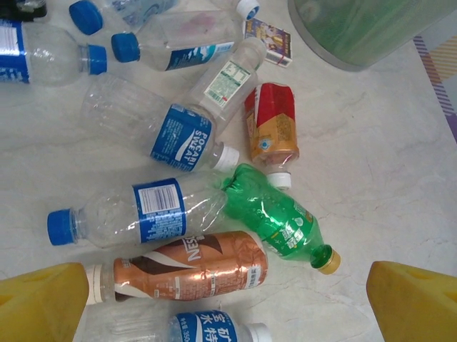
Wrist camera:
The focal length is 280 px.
Query: Suppose the blue-capped bottle at (40,53) slid a tiny bit left within the picture. Would its on-screen distance from the green bottle at (270,213) grow?
Result: yes
Query: From the camera's view, does putting your hand on the right side of the blue-capped bottle at (40,53) and pushing move the blue-capped bottle at (40,53) toward the white cap at (229,158)?
Result: no
Query: Were the photo printed and hung upside down on a wall, which of the blue-capped bottle at (40,53) or the white cap at (229,158) would be seen nearer the ceiling?
Result: the white cap
Query: Should a hand pushing the green bottle at (270,213) toward the gripper rest on its right side, camera's view?
Result: yes
